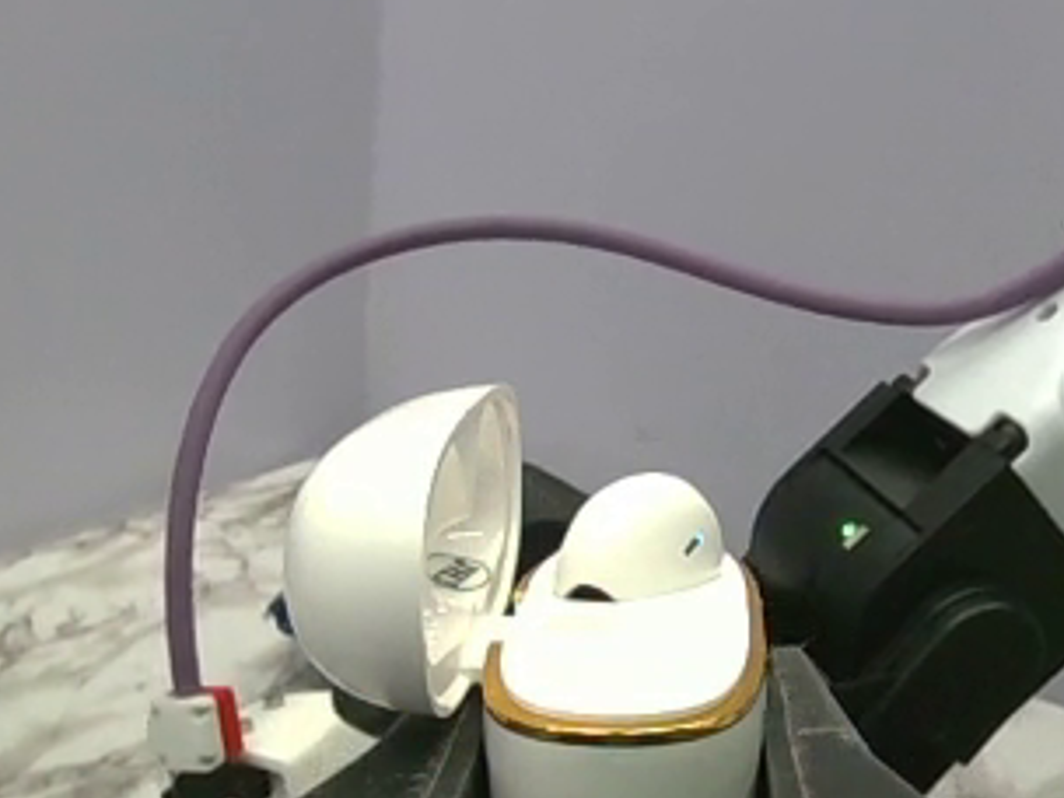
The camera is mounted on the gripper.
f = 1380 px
Q1. Order the charging case and the earbud by distance to the camera: which is closest?
A1. The charging case, it seems.

